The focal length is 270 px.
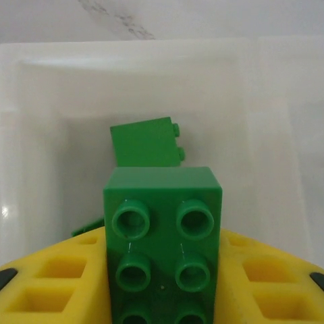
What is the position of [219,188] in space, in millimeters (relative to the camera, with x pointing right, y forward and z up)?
(15, 69, -7)

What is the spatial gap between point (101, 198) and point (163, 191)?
0.13 m

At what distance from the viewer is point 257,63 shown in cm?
12.8

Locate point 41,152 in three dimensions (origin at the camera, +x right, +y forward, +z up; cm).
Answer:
(-6.7, 14.6, 0.5)

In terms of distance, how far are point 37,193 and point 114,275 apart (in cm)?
8.0

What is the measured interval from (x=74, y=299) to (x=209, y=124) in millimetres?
159

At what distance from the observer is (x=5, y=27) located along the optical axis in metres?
0.20

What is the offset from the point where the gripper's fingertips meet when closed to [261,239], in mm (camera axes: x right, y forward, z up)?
(44, 23, -5)

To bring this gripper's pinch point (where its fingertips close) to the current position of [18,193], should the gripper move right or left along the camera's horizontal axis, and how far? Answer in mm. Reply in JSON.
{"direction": "left", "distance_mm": 59}

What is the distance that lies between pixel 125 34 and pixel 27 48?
109 mm

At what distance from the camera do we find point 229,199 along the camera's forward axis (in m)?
0.19

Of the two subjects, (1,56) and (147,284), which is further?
(1,56)

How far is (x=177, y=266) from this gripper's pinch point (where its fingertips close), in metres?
0.03

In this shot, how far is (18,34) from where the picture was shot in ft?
0.65

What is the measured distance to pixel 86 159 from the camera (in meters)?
0.19

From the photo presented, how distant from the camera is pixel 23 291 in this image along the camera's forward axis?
0.06 m

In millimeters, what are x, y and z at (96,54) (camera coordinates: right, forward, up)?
(-30, 120, 49)

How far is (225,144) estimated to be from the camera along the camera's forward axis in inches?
7.77

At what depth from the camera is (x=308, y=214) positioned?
7.87 inches

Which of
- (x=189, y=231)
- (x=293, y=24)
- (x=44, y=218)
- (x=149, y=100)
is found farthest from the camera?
(x=293, y=24)

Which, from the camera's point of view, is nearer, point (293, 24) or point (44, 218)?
point (44, 218)

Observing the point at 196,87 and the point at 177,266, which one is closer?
the point at 177,266

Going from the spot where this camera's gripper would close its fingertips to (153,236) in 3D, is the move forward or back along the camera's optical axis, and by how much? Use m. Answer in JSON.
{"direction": "back", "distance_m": 0.025}

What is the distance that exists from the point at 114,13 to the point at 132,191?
192 millimetres

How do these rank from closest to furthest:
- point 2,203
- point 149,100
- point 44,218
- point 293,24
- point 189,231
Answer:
point 189,231, point 2,203, point 44,218, point 149,100, point 293,24

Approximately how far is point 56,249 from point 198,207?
0.140ft

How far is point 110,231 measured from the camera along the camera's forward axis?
71 mm
